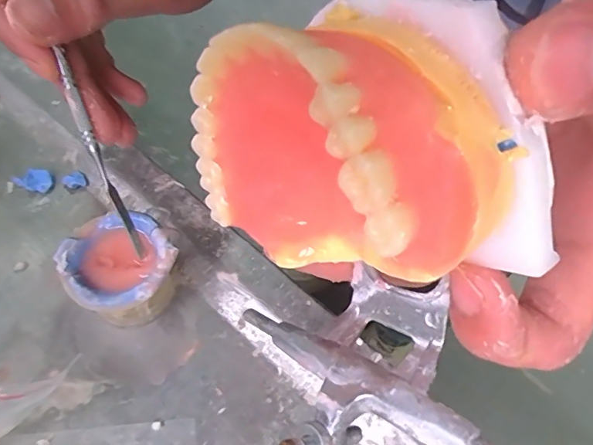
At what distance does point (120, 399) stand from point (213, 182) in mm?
136

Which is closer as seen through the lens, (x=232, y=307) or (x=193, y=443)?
(x=193, y=443)

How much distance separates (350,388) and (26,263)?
0.18 m

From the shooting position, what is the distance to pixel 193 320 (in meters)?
0.22

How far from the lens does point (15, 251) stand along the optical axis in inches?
8.89

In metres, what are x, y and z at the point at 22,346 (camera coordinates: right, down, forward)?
(-0.125, 0.057, 0.206)

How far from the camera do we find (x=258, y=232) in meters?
0.12

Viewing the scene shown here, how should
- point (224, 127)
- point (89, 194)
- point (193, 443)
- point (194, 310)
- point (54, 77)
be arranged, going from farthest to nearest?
1. point (89, 194)
2. point (194, 310)
3. point (193, 443)
4. point (54, 77)
5. point (224, 127)

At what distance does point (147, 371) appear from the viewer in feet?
0.67

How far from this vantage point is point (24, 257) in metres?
0.23

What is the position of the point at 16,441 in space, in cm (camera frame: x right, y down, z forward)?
(-11.6, 9.1, 18.6)

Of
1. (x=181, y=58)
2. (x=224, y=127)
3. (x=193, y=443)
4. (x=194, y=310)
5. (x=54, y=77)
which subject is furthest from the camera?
(x=181, y=58)

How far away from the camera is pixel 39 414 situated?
192mm

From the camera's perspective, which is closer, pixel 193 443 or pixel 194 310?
pixel 193 443

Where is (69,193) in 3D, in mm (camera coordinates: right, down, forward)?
(-123, -16, 245)

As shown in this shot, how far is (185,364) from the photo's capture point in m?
0.21

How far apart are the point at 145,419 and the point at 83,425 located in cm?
2.6

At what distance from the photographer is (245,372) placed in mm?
210

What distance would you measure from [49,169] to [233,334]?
134 mm

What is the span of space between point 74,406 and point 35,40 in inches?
5.82

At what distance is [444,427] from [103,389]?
15.4cm

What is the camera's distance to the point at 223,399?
0.20 meters

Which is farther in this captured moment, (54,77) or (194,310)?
(194,310)
